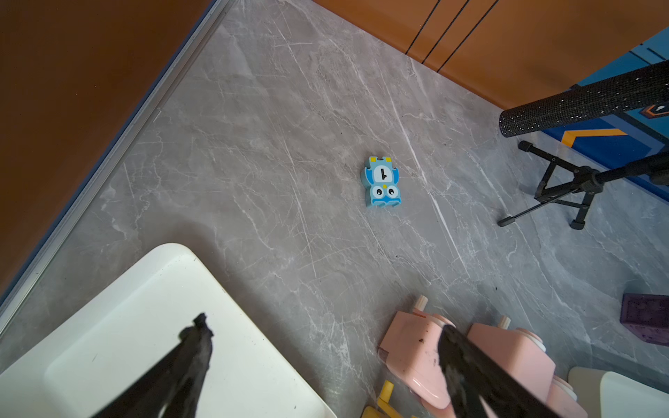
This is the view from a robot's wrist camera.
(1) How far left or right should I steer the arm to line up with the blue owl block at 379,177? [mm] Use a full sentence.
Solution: The lateral move that lines the hand up with the blue owl block at 379,177 is 76 mm right.
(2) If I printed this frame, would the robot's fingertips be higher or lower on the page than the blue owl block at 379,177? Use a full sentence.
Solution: In the frame, the robot's fingertips appear lower than the blue owl block at 379,177.
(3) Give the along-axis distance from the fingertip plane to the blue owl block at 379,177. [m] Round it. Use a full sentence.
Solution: Depth-wise, along the approach, the blue owl block at 379,177 lies in front of the fingers by 0.26 m.
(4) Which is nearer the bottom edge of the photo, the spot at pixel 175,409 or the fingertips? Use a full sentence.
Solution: The spot at pixel 175,409 is closer to the bottom edge than the fingertips.
